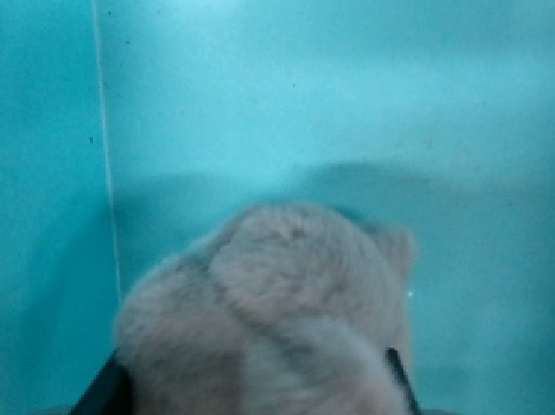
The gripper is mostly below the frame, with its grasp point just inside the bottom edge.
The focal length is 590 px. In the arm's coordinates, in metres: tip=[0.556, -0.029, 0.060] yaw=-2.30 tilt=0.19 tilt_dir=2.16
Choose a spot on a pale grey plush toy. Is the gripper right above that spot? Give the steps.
Pale grey plush toy: at (251, 341)
Where the gripper would land: (255, 396)
Error right in the picture ≈ 0.002 m
Error up in the picture ≈ 0.032 m
Picture right, in the arm's axes = (cos(yaw), sin(yaw)) = (cos(-2.30), sin(-2.30)) = (-0.666, -0.746)
Picture up, in the arm's axes = (-sin(yaw), cos(yaw)) = (0.746, -0.666)
Move = error right × picture right + error up × picture up = 0.002 × (-0.666, -0.746) + 0.032 × (0.746, -0.666) = (0.023, -0.023) m
New position = tip + move = (0.556, -0.029) + (0.023, -0.023) = (0.579, -0.052) m
Distance to move = √(0.023² + (-0.023)²) = 0.033 m
Lined up (within 0.02 m)? 0.033 ≥ 0.02, so no
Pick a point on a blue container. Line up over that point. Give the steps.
Blue container: at (467, 23)
Where the gripper would land: (255, 396)
Error right in the picture ≈ 0.066 m
Error up in the picture ≈ 0.098 m
Picture right, in the arm's axes = (cos(yaw), sin(yaw)) = (cos(-2.30), sin(-2.30)) = (-0.666, -0.746)
Picture up, in the arm's axes = (-sin(yaw), cos(yaw)) = (0.746, -0.666)
Move = error right × picture right + error up × picture up = 0.066 × (-0.666, -0.746) + 0.098 × (0.746, -0.666) = (0.029, -0.115) m
New position = tip + move = (0.556, -0.029) + (0.029, -0.115) = (0.585, -0.144) m
Distance to move = √(0.029² + (-0.115)²) = 0.119 m
Lined up to begin with (within 0.02 m)? 0.119 ≥ 0.02, so no
